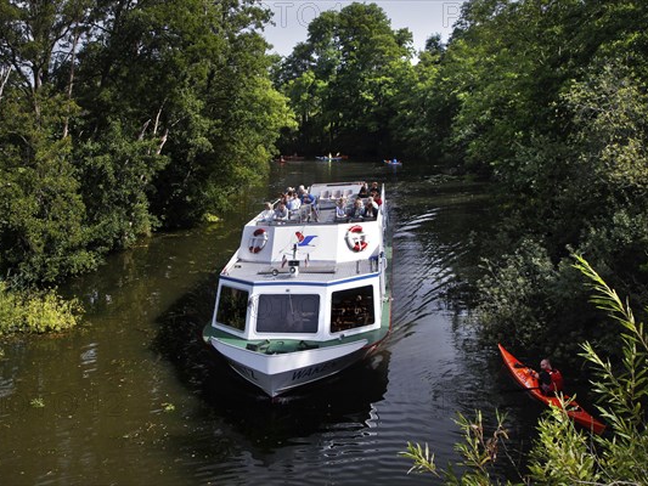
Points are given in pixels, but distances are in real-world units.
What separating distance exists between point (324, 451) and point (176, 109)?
21318 mm

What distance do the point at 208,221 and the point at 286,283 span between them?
20.8 metres

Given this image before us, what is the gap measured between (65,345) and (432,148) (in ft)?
157

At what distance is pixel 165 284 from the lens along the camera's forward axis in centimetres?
2287

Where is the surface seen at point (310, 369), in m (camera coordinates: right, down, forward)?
(-0.31, 2.90, 13.45)

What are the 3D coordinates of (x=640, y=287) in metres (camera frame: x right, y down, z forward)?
(7.01, 0.98, 13.13)

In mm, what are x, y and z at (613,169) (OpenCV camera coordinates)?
(7266, -1846, 14858)

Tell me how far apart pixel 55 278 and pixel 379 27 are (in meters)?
66.2

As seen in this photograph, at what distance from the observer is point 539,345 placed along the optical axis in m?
15.1

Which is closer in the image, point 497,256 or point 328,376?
point 328,376

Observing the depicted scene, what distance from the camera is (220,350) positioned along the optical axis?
14.0 meters

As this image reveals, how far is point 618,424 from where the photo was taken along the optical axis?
371 cm

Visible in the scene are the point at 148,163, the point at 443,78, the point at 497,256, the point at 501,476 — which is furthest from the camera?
the point at 443,78

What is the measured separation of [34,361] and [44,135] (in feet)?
29.0

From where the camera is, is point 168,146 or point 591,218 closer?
point 591,218

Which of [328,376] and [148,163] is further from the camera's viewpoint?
[148,163]

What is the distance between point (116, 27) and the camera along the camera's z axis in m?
26.1

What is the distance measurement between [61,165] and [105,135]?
3.73m

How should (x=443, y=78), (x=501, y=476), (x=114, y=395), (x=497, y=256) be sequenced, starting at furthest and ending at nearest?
1. (x=443, y=78)
2. (x=497, y=256)
3. (x=114, y=395)
4. (x=501, y=476)

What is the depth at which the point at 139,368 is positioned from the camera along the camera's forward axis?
1561 cm

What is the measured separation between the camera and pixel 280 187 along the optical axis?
160 feet

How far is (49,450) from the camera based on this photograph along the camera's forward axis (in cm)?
1187

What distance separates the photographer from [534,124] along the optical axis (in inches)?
885
